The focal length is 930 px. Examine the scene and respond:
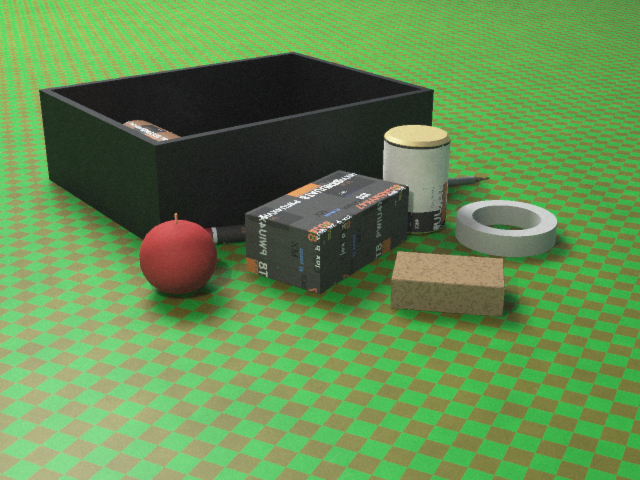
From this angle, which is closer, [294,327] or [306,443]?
[306,443]

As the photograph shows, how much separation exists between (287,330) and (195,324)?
85mm

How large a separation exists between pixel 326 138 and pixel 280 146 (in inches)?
2.64

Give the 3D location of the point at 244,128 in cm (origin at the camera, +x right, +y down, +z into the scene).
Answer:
(-8.3, -12.2, 101.5)

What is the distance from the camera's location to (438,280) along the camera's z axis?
86.5 centimetres

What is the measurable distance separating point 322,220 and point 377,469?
320mm

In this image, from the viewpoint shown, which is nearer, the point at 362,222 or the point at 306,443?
the point at 306,443

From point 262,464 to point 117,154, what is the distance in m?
0.488

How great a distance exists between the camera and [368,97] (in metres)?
1.269

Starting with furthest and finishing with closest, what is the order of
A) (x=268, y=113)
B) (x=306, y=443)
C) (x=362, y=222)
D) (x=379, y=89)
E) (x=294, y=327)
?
(x=268, y=113) > (x=379, y=89) > (x=362, y=222) > (x=294, y=327) > (x=306, y=443)

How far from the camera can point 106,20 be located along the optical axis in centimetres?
234.0

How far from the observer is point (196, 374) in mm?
767

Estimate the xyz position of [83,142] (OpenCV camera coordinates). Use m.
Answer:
(-0.280, -0.115, 1.097)

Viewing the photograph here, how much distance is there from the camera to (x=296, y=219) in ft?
3.000

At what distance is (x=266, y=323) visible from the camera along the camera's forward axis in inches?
33.49

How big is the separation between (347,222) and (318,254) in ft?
0.166

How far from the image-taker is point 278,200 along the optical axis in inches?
37.94

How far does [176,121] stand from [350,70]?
25.3 cm

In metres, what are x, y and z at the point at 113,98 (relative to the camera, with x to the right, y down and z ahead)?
(-0.273, -0.187, 1.226)

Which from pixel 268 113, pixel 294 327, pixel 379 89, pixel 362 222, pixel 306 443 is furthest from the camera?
pixel 268 113

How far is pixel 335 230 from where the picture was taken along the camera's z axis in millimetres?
903

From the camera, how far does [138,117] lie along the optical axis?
4.126 feet

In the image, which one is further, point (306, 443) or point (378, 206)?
point (378, 206)
